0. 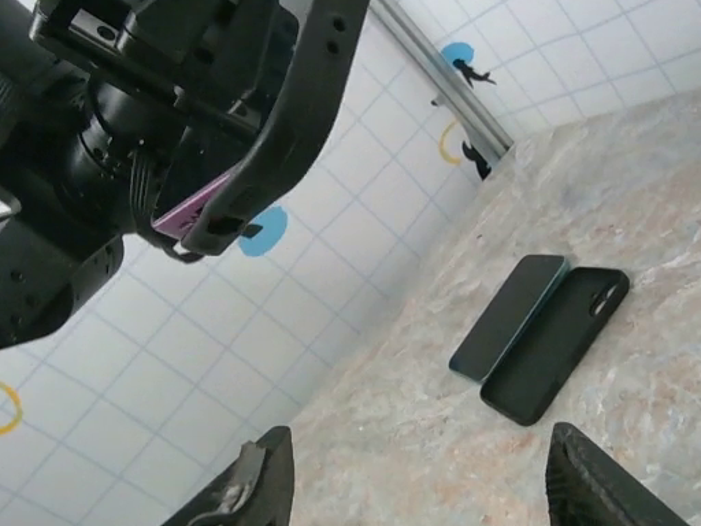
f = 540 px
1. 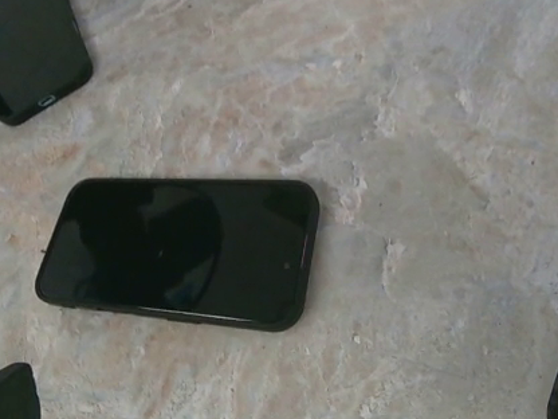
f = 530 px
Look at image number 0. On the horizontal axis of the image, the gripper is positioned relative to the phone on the left.
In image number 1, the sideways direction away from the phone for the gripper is right.
